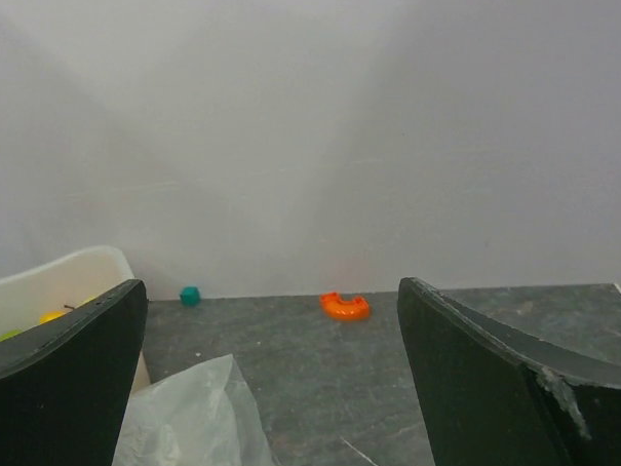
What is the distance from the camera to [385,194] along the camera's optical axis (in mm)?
691

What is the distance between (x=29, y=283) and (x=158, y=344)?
0.245 metres

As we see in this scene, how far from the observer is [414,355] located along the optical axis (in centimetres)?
13.4

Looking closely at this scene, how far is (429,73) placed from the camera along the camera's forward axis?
1.978 feet

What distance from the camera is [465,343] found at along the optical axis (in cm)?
10.0

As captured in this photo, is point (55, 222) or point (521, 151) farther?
point (55, 222)

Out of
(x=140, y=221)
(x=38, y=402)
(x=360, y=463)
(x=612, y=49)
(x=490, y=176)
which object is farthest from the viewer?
(x=140, y=221)

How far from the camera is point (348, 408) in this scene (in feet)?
1.833

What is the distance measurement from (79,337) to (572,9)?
65.0cm

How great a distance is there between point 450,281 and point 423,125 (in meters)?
0.265

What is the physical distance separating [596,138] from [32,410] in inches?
27.85

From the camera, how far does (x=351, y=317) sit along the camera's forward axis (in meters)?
0.708

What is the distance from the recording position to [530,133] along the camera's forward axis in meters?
0.623

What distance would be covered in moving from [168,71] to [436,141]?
0.403m

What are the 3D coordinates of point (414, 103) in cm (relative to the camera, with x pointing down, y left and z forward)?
(-17.9, -14.1, 62.3)

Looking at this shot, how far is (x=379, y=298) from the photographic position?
752 millimetres

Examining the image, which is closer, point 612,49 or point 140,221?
point 612,49

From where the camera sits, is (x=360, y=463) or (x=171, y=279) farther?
(x=171, y=279)

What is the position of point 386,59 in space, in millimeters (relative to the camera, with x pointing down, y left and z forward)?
(-232, -100, 601)

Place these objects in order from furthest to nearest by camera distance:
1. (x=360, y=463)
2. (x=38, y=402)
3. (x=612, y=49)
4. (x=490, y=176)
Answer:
(x=490, y=176)
(x=612, y=49)
(x=360, y=463)
(x=38, y=402)

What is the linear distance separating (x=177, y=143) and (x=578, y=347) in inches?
25.17

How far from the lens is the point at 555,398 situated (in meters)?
0.069

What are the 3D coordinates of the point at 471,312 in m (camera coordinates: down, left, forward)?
(0.020, -0.040, 0.113)
